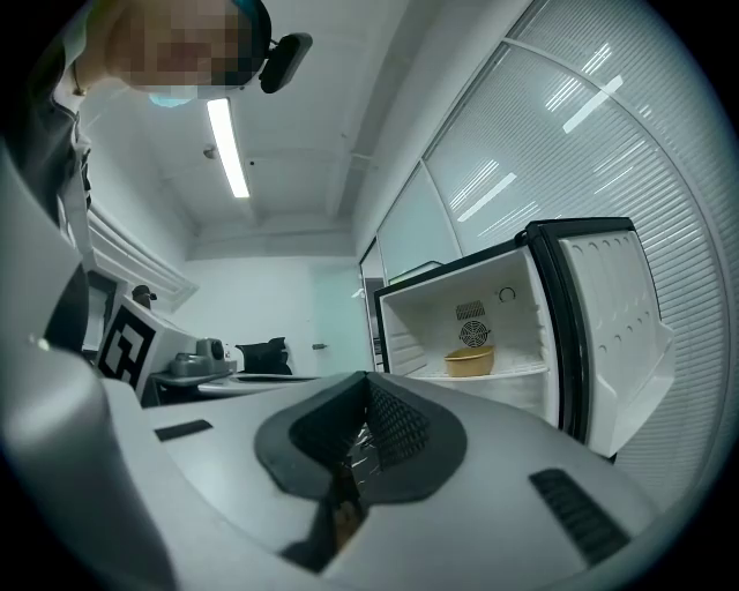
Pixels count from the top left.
Query: Relative to the camera, is the surface at (350, 429) nearer than the surface at (326, 368)? Yes or no?
Result: yes
Query: How far does the camera sit from the surface at (417, 238)?
Result: 1.43 metres
Query: Find out if the surface at (334, 350) is farther than 2 metres from the camera
Yes or no?
Result: yes
Query: Would the surface at (343, 161) be more than 0.8 metres from the camera in this shot? Yes or no?
Result: yes
